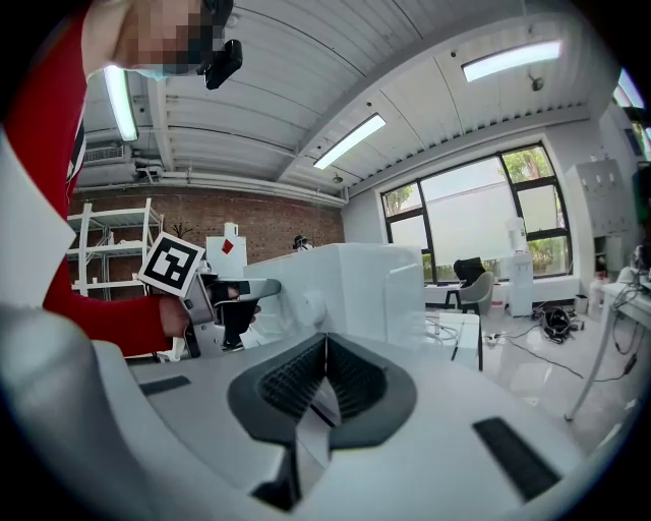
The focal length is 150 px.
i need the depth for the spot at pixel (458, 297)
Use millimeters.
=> 1179 mm
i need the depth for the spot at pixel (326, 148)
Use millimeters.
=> 2140 mm
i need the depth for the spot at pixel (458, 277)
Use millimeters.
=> 1894 mm
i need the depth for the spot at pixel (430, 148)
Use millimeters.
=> 2074 mm
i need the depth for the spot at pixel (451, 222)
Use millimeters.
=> 2307 mm
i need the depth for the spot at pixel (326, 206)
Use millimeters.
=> 3644 mm
